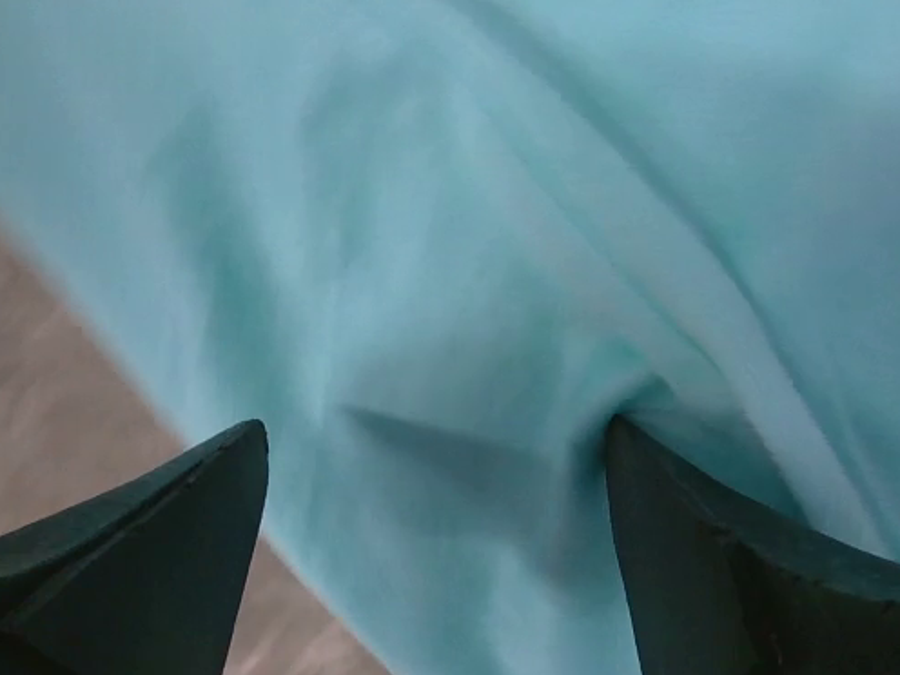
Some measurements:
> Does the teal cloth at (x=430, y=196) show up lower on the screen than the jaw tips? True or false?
false
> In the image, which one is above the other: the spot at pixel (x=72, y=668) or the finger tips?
the finger tips
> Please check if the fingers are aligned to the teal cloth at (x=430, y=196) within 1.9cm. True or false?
false
